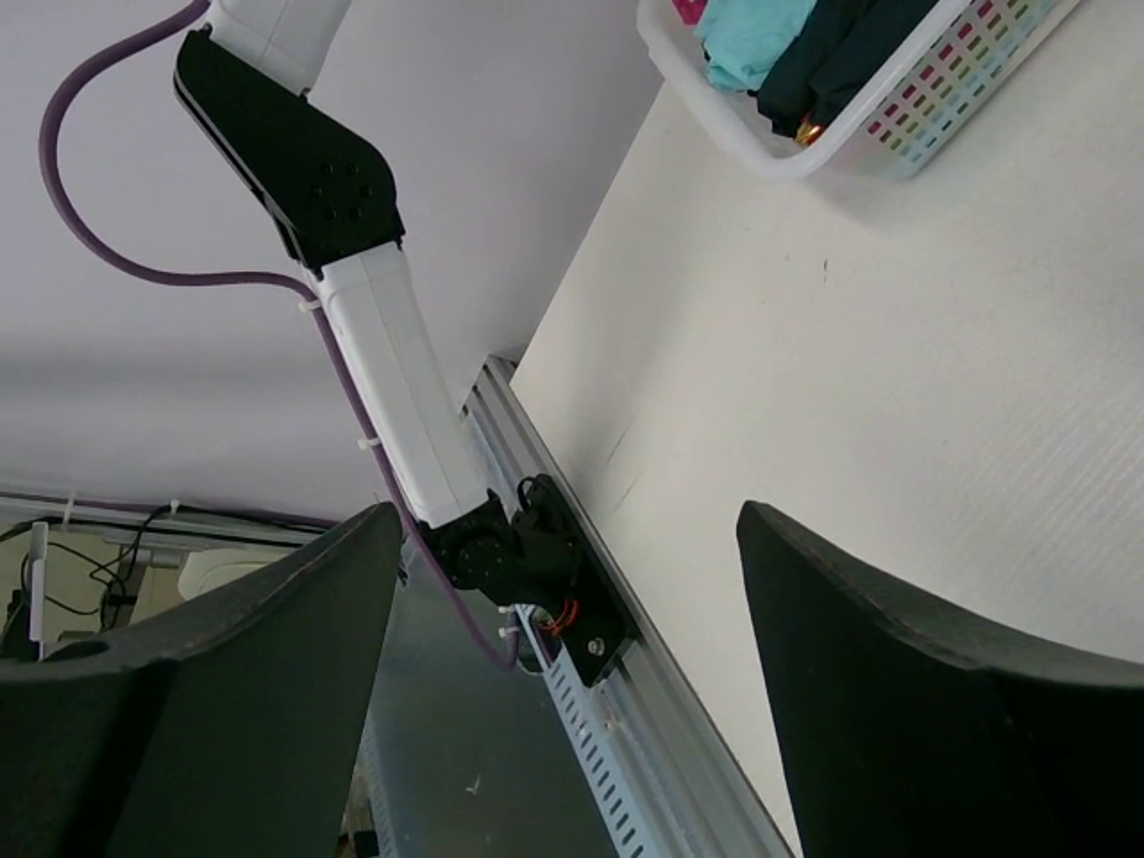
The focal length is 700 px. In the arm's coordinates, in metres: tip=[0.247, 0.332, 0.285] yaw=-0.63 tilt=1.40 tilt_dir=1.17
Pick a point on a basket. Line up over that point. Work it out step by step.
Basket: at (841, 134)
Going straight down, the gripper lands at: (1075, 621)
Error right in the picture ≈ -0.005 m
Error up in the picture ≈ 0.216 m
Picture right, in the arm's axes = (cos(yaw), sin(yaw)) = (cos(-0.63), sin(-0.63)) = (0.808, -0.589)
Picture up, in the arm's axes = (-sin(yaw), cos(yaw)) = (0.589, 0.808)
Move = error right × picture right + error up × picture up = -0.005 × (0.808, -0.589) + 0.216 × (0.589, 0.808) = (0.123, 0.177) m
New position = tip + move = (0.247, 0.332) + (0.123, 0.177) = (0.370, 0.509) m
Distance to move = √(0.123² + 0.177²) = 0.216 m
Already lined up (within 0.02 m)? 0.216 ≥ 0.02, so no
